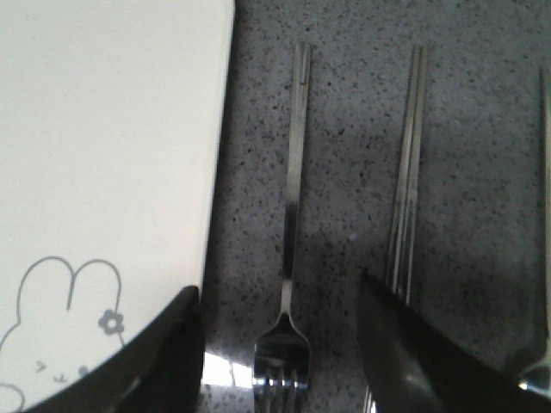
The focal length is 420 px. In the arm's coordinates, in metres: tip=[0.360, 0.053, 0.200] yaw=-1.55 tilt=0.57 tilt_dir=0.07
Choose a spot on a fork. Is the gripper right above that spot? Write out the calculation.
Fork: at (281, 348)
Going straight down, the gripper lands at: (288, 302)
Gap right in the picture ≈ -0.003 m
Gap up in the picture ≈ -0.019 m
Picture right, in the arm's axes = (cos(yaw), sin(yaw)) = (cos(-1.55), sin(-1.55)) = (0.021, -1.000)
Picture up, in the arm's axes = (-sin(yaw), cos(yaw)) = (1.000, 0.021)
Move = gap right × picture right + gap up × picture up = -0.003 × (0.021, -1.000) + (-0.019) × (1.000, 0.021) = (-0.019, 0.003) m
Goal = tip + move = (0.360, 0.053) + (-0.019, 0.003) = (0.341, 0.056) m
Length of the move = √((-0.019)² + 0.003²) = 0.019 m
Lined up (within 0.02 m)? 0.019 < 0.02, so yes
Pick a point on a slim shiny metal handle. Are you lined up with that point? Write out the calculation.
Slim shiny metal handle: at (303, 51)
Going straight down, the gripper lands at: (288, 302)
Gap right in the picture ≈ 0.011 m
Gap up in the picture ≈ 0.127 m
Picture right, in the arm's axes = (cos(yaw), sin(yaw)) = (cos(-1.55), sin(-1.55)) = (0.021, -1.000)
Picture up, in the arm's axes = (-sin(yaw), cos(yaw)) = (1.000, 0.021)
Move = gap right × picture right + gap up × picture up = 0.011 × (0.021, -1.000) + 0.127 × (1.000, 0.021) = (0.127, -0.008) m
Goal = tip + move = (0.360, 0.053) + (0.127, -0.008) = (0.487, 0.045) m
Length of the move = √(0.127² + (-0.008)²) = 0.127 m
Lined up (within 0.02 m)? 0.127 ≥ 0.02, so no
